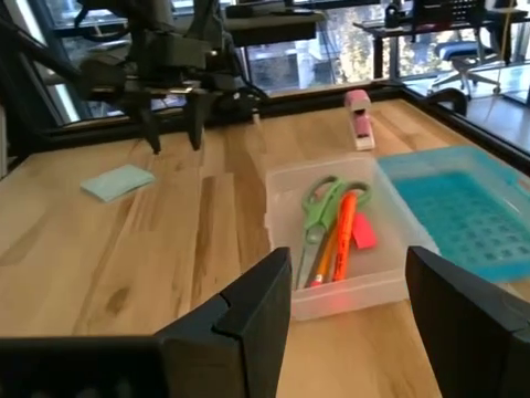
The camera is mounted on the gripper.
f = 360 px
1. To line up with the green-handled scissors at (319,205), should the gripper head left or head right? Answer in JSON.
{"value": "left"}
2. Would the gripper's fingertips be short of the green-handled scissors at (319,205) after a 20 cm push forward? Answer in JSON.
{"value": true}
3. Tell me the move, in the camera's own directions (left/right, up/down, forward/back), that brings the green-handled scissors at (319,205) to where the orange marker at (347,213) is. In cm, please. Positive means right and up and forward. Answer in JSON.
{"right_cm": 2.8, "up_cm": -0.9, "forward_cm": -2.7}
